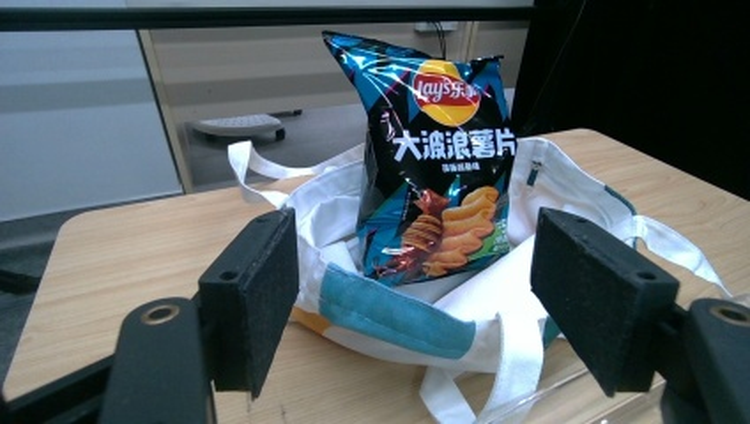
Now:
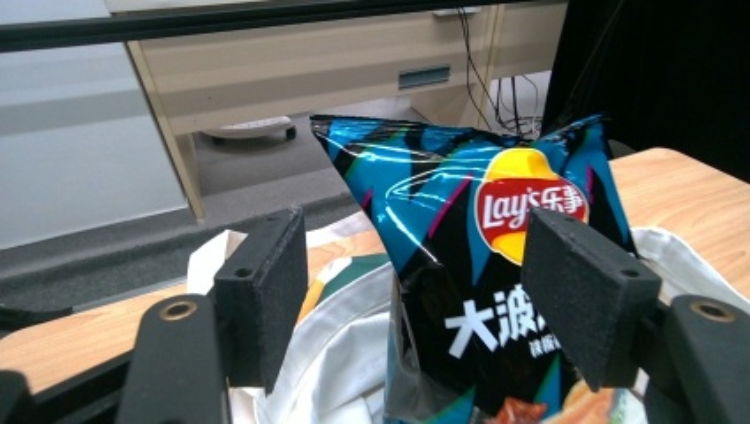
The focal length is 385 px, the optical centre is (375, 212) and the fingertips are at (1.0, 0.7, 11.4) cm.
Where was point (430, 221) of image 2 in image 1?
[386, 87]
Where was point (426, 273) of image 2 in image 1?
[384, 110]
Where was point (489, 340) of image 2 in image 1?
[416, 154]
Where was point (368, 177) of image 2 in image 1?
[353, 62]
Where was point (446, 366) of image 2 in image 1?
[392, 165]
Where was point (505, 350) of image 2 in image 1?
[425, 162]
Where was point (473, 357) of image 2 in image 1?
[407, 162]
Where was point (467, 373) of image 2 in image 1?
[404, 170]
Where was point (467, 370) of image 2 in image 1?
[404, 168]
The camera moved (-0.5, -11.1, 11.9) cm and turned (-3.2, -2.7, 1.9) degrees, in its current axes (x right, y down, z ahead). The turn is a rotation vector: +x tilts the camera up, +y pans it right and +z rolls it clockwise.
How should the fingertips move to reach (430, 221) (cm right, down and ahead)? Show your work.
In image 1: (386, 87)
Lens distortion: small
Corrected for the turn = (386, 87) rotated by (3.2, 2.7, -1.9) degrees = (400, 62)
Disparity in y = 62 - 221 = -159 px
Pixels from centre = 62 - 212 = -150 px
Depth = (focal length * move down - pixels from centre * move ahead) / disparity = (385 * (-11.1) - (-150) * 11.9) / (-159) = (-4273.5 - (-1785)) / (-159) = -2488.5 / (-159) = 15.7 cm
Right of the camera = (x - centre x) * depth / focal length = (430 - 375) * 15.7 / 385 = 2.2 cm
Down from the camera = (y - centre y) * depth / focal length = (221 - 212) * 15.7 / 385 = 0.4 cm
From the fingertips = (right, down, depth) - fingertips = (2.2, 0.4, 15.7) - (1.0, 0.7, 11.4) = (1.2, -0.3, 4.3) cm
If I closed now, would that point be between the fingertips? no
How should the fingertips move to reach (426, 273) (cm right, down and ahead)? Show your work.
In image 1: (384, 110)
Lens distortion: small
Corrected for the turn = (384, 110) rotated by (3.2, 2.7, -1.9) degrees = (399, 86)
Disparity in y = 86 - 273 = -187 px
Pixels from centre = 86 - 212 = -126 px
Depth = (focal length * move down - pixels from centre * move ahead) / disparity = (385 * (-11.1) - (-126) * 11.9) / (-187) = (-4273.5 - (-1499.4)) / (-187) = -2774.1 / (-187) = 14.8 cm
Right of the camera = (x - centre x) * depth / focal length = (426 - 375) * 14.8 / 385 = 2.0 cm
Down from the camera = (y - centre y) * depth / focal length = (273 - 212) * 14.8 / 385 = 2.3 cm
From the fingertips = (right, down, depth) - fingertips = (2.0, 2.3, 14.8) - (1.0, 0.7, 11.4) = (1.0, 1.6, 3.4) cm
If I closed now, would that point be between the fingertips? no
